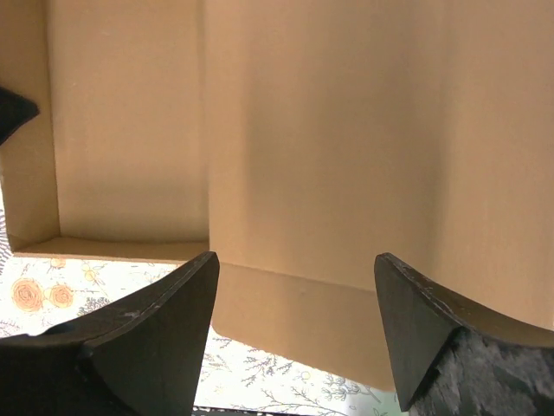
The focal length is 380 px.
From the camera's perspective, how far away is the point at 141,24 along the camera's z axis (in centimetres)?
36.9

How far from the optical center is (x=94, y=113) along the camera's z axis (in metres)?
0.386

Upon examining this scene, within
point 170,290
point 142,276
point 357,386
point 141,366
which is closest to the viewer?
point 141,366

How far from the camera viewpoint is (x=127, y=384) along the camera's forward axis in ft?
0.239

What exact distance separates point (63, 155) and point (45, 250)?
0.323ft

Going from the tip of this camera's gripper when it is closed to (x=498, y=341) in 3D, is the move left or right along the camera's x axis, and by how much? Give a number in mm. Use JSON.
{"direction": "right", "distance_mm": 27}

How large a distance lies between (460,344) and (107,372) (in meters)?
0.064

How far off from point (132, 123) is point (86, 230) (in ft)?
0.402

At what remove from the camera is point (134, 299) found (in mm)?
95

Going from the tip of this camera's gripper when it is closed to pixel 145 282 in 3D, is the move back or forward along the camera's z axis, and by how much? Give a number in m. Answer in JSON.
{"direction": "forward", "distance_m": 0.251}

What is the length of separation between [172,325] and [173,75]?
324 millimetres

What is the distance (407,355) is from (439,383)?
2.3 cm

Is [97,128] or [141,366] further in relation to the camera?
[97,128]

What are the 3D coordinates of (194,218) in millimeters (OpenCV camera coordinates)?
(-82, 11, 382)

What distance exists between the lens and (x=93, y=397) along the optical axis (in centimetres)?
6.2

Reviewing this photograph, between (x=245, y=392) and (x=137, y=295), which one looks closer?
(x=137, y=295)

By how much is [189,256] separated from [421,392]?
11.27 inches

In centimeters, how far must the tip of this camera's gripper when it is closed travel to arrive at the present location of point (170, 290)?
6.0

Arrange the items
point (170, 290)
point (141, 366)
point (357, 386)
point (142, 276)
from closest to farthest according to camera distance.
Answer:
point (141, 366) → point (170, 290) → point (357, 386) → point (142, 276)

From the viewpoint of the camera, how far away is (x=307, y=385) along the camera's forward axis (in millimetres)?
383

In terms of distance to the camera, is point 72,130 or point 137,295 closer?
point 137,295

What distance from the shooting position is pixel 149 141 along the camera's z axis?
0.380 metres

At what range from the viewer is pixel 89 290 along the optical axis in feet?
1.347

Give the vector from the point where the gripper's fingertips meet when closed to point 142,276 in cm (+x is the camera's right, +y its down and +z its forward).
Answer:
(-14.8, 5.1, 25.0)

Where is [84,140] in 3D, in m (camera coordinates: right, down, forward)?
(-0.196, -0.068, 0.391)

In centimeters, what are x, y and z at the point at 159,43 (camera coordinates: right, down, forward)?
(-11.3, -15.8, 36.8)

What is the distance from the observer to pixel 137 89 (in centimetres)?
37.7
